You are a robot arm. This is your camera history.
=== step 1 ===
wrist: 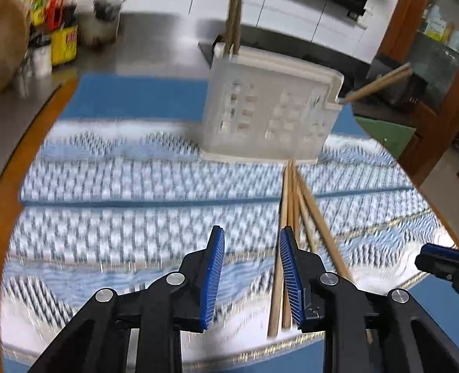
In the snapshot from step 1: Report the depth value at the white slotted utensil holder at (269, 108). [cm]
Its depth is about 28.2 cm.
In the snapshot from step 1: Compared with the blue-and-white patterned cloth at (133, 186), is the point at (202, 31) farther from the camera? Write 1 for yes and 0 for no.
1
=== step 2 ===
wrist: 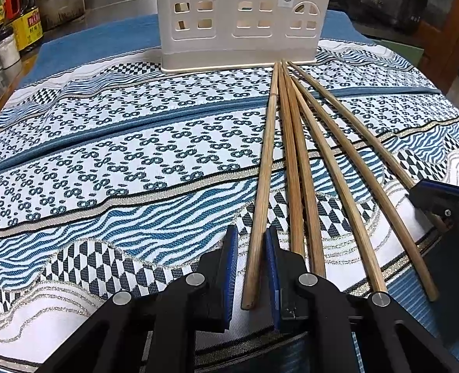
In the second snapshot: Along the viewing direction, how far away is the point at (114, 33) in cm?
Around 31.1 cm.
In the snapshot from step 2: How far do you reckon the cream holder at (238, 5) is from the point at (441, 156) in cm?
Around 25.8 cm, point to point.
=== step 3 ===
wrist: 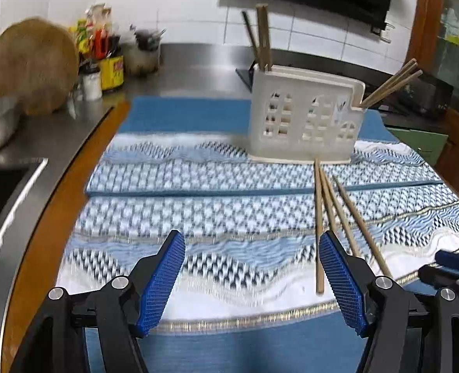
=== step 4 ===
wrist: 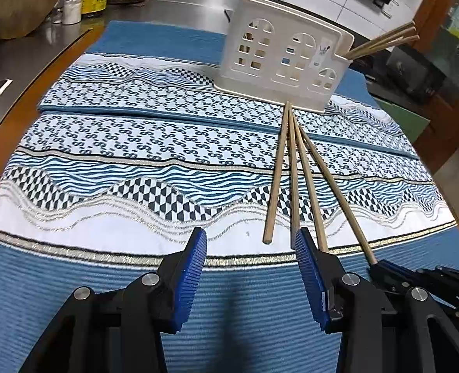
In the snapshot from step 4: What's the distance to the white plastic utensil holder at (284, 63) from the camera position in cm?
29.8 cm from the camera.
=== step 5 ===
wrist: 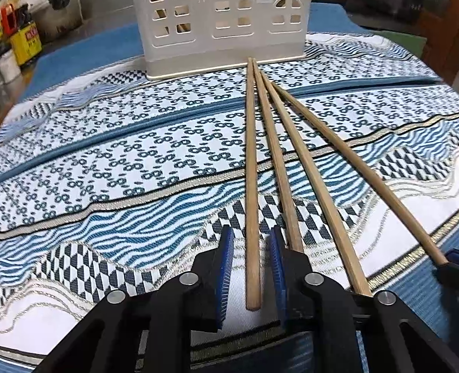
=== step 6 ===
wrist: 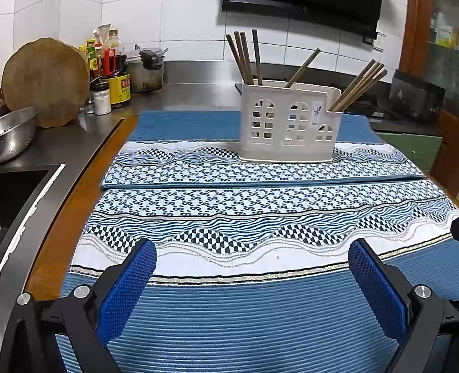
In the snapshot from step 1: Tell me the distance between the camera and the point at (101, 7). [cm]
That's 50.8 cm.
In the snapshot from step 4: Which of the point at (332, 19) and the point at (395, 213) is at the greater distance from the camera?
The point at (332, 19) is the farther one.
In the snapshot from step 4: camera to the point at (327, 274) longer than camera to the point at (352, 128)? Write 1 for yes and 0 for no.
0
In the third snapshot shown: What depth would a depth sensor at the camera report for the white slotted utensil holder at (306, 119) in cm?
33.5 cm, roughly.
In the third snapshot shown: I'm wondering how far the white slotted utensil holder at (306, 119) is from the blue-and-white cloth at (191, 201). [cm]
Best guess: 20.3 cm.
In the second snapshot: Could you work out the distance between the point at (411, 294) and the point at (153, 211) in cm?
The distance is about 16.9 cm.
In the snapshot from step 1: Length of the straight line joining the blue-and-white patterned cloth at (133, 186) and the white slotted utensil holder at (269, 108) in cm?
Estimated: 18.8 cm.
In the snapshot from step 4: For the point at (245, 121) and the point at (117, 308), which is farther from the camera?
The point at (245, 121) lies farther out.
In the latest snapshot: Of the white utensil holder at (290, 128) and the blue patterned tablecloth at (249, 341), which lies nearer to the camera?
The blue patterned tablecloth is closer.
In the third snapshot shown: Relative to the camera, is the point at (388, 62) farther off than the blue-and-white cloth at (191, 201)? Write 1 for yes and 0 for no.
1
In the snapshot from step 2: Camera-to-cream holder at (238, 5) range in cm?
Looks like 18.2 cm.
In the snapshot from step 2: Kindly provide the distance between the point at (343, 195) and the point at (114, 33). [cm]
Straight line: 41.3 cm.
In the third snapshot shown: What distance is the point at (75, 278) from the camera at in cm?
Maybe 19.7 cm.
